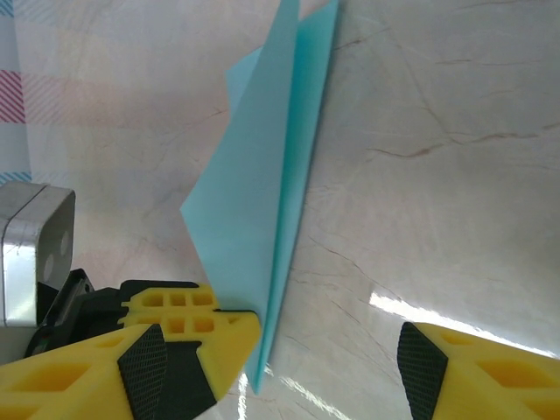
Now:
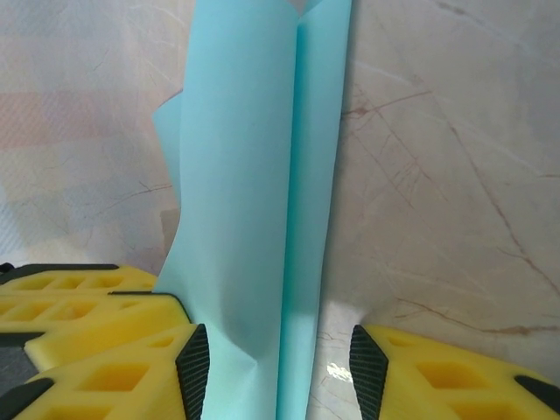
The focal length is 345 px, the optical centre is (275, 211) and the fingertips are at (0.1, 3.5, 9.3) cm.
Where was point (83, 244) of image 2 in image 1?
[155, 167]
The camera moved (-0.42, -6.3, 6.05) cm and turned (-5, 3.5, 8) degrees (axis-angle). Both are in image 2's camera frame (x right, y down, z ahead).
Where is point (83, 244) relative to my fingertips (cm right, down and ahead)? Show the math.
Same point in image 1: (155, 167)
Lens distortion: small
Without the rotation = (155, 167) rotated by (5, -3.5, -8) degrees = (122, 154)
Shift in y = 154 − 244 = -90 px
Pixels from centre = 154 − 211 = -57 px
Depth = (focal length × move down − pixels from centre × move ahead) ÷ shift = (345 × (-6.3) − (-57) × 6.05) ÷ (-90) = (-2173.5 − (-344.85)) ÷ (-90) = -1828.65 ÷ (-90) = 20.3 cm
Right of the camera ≈ -11.5 cm
Down from the camera ≈ 2.0 cm
Offset = (right, down, depth) − fingertips = (-11.5, 2.0, 20.3) − (0.1, 3.5, 9.3) = (-11.6, -1.5, 11.0) cm
Would closing now pinch that exact spot? no
